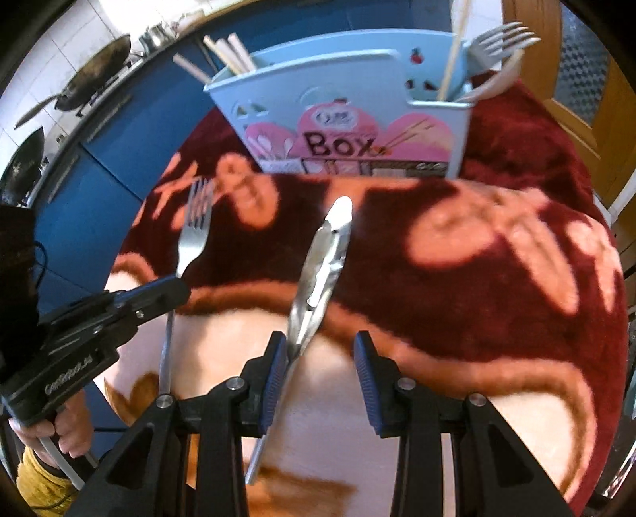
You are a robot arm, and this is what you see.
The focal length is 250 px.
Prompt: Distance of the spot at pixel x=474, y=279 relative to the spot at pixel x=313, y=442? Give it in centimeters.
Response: My estimate is 13.8 cm.

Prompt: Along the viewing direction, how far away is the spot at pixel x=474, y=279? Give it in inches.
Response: It's 5.1 in away.

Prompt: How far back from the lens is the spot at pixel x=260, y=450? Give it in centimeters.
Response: It's 11.9 cm away.

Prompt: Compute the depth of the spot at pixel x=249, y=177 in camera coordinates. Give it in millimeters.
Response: 220 mm or so.

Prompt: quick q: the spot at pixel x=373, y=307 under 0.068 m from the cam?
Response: no

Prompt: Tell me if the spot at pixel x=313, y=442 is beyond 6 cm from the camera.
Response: yes

